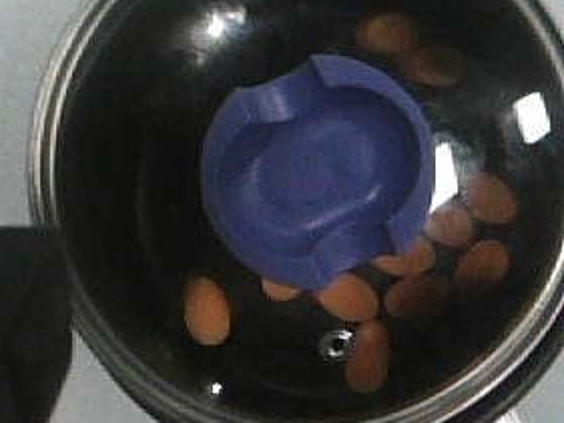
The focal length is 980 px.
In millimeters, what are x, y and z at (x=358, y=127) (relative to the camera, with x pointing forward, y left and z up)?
(260, -20, 22)

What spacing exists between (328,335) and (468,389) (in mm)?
47

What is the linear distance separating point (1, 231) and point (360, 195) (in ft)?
0.527

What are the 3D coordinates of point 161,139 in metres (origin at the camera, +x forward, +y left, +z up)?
(0.327, 0.040, 0.024)

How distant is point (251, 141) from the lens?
257 millimetres

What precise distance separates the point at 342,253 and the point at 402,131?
0.036 m

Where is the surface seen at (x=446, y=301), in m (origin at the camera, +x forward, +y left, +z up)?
(0.311, -0.051, -0.028)

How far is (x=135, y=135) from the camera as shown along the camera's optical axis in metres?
0.324

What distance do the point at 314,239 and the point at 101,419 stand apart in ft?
0.574

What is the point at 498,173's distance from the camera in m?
0.304

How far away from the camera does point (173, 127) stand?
32.6 cm

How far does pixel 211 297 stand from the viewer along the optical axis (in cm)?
32.7

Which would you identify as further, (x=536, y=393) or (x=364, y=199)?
(x=536, y=393)

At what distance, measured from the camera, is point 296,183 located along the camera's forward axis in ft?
0.857

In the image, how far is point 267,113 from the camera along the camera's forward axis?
25.5 cm

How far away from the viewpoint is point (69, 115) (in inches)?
12.10

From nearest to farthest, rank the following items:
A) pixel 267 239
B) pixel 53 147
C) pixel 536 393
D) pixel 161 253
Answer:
pixel 267 239 < pixel 53 147 < pixel 161 253 < pixel 536 393

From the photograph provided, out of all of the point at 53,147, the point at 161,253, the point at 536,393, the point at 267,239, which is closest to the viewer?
the point at 267,239

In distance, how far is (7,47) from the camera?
0.403 m

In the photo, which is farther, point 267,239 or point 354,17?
point 354,17

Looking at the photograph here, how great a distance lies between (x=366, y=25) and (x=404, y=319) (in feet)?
0.309

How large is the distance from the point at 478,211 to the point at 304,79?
0.276 feet
